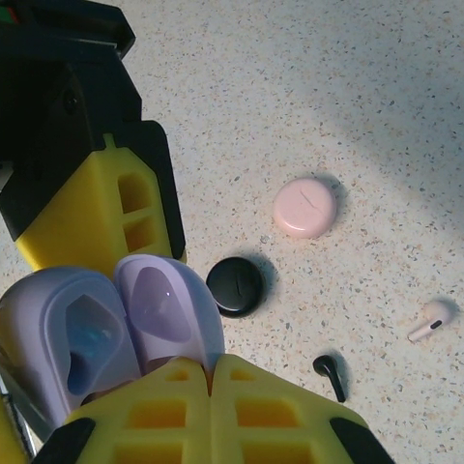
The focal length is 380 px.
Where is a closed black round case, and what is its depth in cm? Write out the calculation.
Position in the image: (236, 288)
Edges: (225, 259), (250, 313)
Span in the image = sqrt((250 - 225)^2 + (313 - 259)^2) = 60 px
Real span: about 4.6 cm
Distance from the camera = focal length * real span / span in the image = 380 * 4.6 / 60 = 29.1 cm
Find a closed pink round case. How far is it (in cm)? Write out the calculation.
Position in the image: (305, 207)
Edges: (274, 207), (336, 207)
Span in the image = 336 - 274 = 62 px
Real span: about 4.8 cm
Distance from the camera = focal length * real span / span in the image = 380 * 4.8 / 62 = 29.4 cm
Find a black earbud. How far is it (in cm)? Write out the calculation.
Position in the image: (333, 375)
Edges: (318, 356), (343, 390)
Span in the image = sqrt((343 - 318)^2 + (390 - 356)^2) = 42 px
Real span: about 2.8 cm
Distance from the camera = focal length * real span / span in the image = 380 * 2.8 / 42 = 25.3 cm
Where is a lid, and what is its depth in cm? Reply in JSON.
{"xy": [168, 307], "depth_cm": 8.4}
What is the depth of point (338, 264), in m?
0.289
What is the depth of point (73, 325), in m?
0.080
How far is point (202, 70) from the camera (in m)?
0.397
